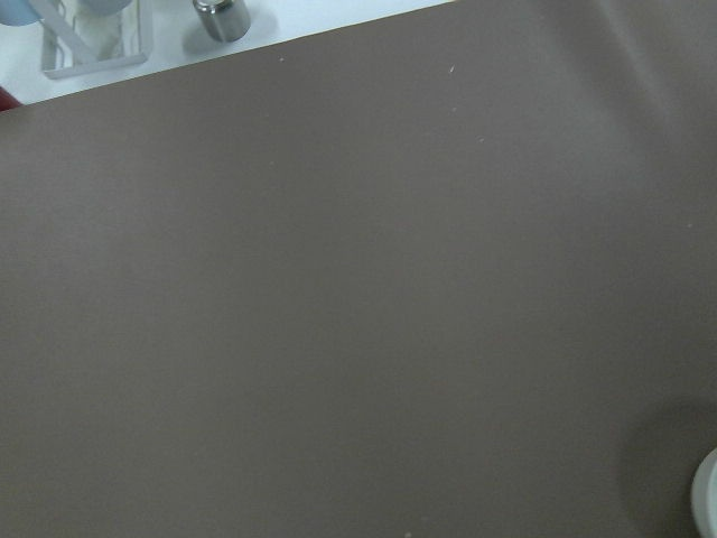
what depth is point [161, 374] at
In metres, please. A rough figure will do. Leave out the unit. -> 0.41
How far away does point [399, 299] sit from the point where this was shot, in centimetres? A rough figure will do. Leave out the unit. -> 42
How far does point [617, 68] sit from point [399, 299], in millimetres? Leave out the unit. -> 294
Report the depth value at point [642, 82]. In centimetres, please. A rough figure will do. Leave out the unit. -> 47
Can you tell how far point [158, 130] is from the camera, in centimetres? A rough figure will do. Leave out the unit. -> 48
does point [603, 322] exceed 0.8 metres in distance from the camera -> nope
